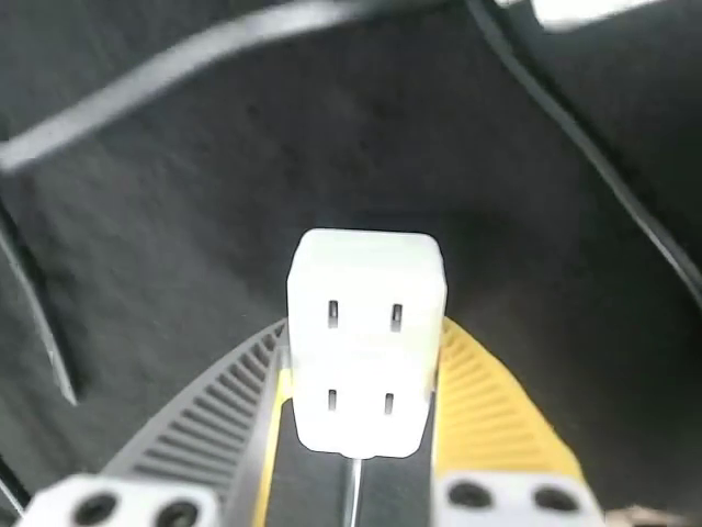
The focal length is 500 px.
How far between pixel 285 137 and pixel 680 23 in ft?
0.28

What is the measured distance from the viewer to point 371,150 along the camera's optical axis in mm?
116

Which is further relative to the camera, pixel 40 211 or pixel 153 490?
pixel 40 211

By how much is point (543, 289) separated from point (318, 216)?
0.06 metres

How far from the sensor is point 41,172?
12.5cm

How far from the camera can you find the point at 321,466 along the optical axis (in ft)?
0.49

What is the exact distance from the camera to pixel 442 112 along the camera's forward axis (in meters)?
0.11

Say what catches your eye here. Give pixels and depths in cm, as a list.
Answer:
- white outlet socket (364, 318): 10.4 cm

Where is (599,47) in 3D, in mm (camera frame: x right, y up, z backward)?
(54, 44, -105)

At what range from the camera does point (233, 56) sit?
0.11 metres

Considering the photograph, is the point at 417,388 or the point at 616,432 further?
the point at 616,432

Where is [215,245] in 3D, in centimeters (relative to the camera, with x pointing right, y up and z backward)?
(-3.2, 0.3, -12.8)

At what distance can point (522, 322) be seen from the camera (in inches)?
4.98

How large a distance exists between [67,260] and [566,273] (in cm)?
12.8

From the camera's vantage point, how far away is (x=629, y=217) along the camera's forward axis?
11.6 centimetres

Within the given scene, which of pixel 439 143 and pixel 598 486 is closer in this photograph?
pixel 439 143

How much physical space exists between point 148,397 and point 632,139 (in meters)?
0.14

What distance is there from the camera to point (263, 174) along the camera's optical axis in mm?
120
